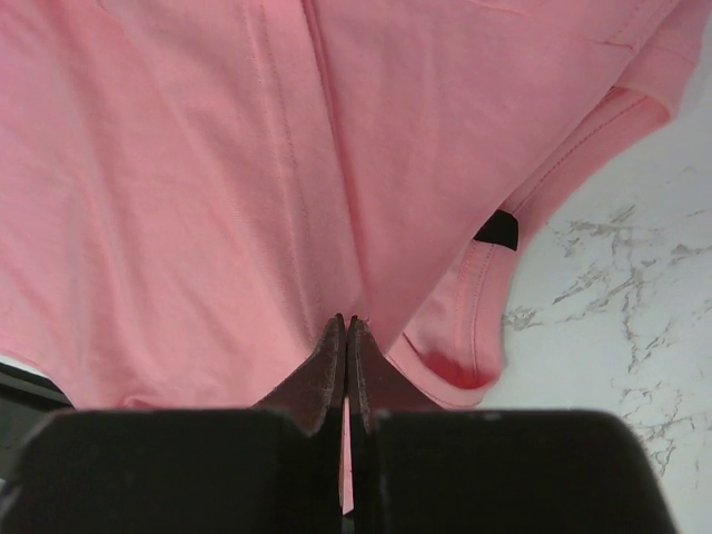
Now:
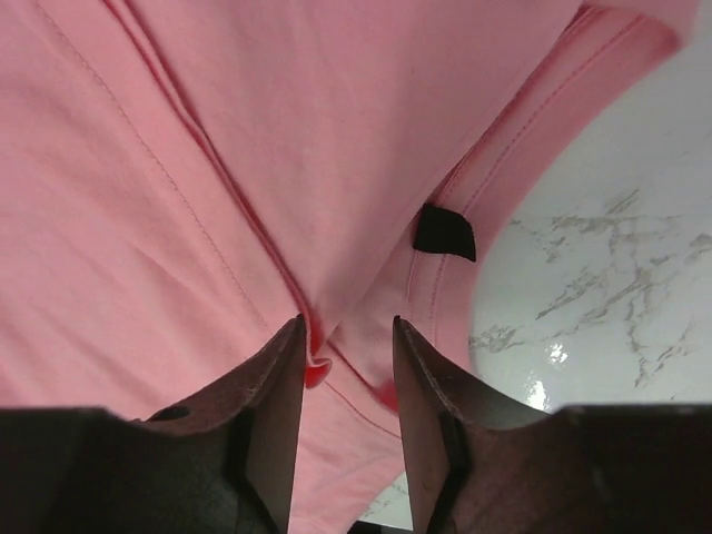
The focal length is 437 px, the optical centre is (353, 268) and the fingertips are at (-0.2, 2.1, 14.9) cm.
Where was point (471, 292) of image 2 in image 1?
[508, 277]
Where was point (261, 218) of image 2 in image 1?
[360, 210]
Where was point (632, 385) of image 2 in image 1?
[626, 370]
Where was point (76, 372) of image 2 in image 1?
[176, 317]
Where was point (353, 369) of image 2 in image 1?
[406, 339]
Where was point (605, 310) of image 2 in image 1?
[607, 301]
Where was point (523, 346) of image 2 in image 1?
[540, 326]
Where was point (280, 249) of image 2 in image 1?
[367, 237]
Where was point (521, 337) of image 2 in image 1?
[539, 318]
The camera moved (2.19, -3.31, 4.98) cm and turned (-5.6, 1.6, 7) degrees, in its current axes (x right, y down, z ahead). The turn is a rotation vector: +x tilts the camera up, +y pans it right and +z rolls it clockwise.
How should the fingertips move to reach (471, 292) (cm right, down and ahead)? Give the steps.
Match in image 1: (508, 277)
Lens distortion: small
With the camera's turn undone = (508, 277) rotated by (5.6, -1.6, -7) degrees = (492, 216)
Disparity in y = 216 - 292 = -76 px
Pixels from centre = 216 - 268 = -52 px
Depth = (focal length · move down - pixels from centre · move ahead) / disparity = (437 · (-3.31) - (-52) · 4.98) / (-76) = (-1446.47 - (-258.96)) / (-76) = -1187.51 / (-76) = 15.6 cm
Right of the camera = (x - centre x) · depth / focal length = (471 - 353) · 15.6 / 437 = 4.2 cm
Down from the camera = (y - centre y) · depth / focal length = (292 - 268) · 15.6 / 437 = 0.9 cm
From the fingertips = (right, down, depth) - fingertips = (4.2, 0.9, 15.6) - (-0.2, 2.1, 14.9) = (4.4, -1.2, 0.7) cm
Is that point where the fingertips would close? maybe
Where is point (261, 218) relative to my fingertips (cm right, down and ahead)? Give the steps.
Match in image 1: (360, 210)
Lens distortion: small
With the camera's turn undone = (360, 210) rotated by (5.6, -1.6, -7) degrees = (338, 166)
Disparity in x = 338 - 261 = 77 px
Pixels from centre = 338 - 353 = -15 px
Depth = (focal length · move right - pixels from centre · move ahead) / disparity = (437 · 2.19 - (-15) · 4.98) / 77 = (957.03 - (-74.7)) / 77 = 1031.73 / 77 = 13.4 cm
Right of the camera = (x - centre x) · depth / focal length = (261 - 353) · 13.4 / 437 = -2.8 cm
Down from the camera = (y - centre y) · depth / focal length = (218 - 268) · 13.4 / 437 = -1.5 cm
From the fingertips = (right, down, depth) - fingertips = (-2.8, -1.5, 13.4) - (-0.2, 2.1, 14.9) = (-2.6, -3.6, -1.5) cm
Is that point where the fingertips would close? no
